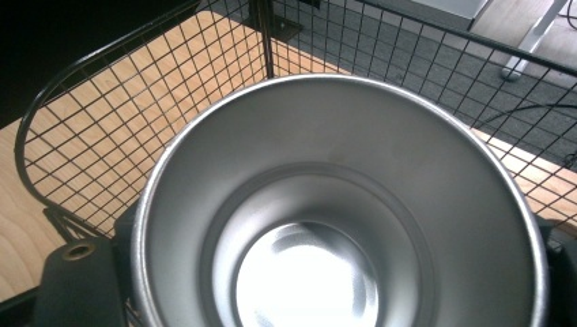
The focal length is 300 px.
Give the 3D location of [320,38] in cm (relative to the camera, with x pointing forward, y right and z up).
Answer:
(132.9, 14.6, 55.9)

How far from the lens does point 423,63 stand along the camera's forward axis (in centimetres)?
130.2

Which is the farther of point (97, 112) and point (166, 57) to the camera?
point (166, 57)

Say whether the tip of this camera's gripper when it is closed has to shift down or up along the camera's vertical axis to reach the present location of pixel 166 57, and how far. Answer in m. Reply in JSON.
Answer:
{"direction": "up", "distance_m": 0.158}

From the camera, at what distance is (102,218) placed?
281 mm

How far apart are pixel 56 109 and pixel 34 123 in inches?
1.10

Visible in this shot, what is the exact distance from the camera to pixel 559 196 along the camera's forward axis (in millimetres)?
257

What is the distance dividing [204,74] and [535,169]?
39.3 centimetres

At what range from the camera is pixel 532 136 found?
105.1cm

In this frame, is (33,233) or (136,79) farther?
(136,79)

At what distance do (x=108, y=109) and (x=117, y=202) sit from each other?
0.139m

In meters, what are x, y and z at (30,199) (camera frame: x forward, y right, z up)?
(0.297, -0.260, -0.037)

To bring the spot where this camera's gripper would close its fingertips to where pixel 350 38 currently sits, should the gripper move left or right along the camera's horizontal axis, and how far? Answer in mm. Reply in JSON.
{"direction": "right", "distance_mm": 292}

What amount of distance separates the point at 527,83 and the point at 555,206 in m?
1.406

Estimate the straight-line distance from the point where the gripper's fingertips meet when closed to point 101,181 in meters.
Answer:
0.278

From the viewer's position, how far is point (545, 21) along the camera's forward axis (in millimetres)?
1372

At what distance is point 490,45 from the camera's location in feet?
0.496

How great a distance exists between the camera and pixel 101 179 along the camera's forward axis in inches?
12.04

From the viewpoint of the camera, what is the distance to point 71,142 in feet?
1.103

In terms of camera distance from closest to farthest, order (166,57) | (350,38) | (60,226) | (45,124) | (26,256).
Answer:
(60,226), (26,256), (45,124), (166,57), (350,38)

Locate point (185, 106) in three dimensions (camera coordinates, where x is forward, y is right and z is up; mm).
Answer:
(364, -126, 69)

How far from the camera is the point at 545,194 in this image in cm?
27.5

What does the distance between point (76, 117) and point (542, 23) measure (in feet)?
6.159

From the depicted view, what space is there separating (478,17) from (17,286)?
75.26 inches

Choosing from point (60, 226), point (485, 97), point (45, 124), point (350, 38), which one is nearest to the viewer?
point (60, 226)

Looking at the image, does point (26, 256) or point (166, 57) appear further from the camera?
point (166, 57)

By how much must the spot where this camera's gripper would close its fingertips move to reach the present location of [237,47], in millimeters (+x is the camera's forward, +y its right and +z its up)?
(310, -81, 173)
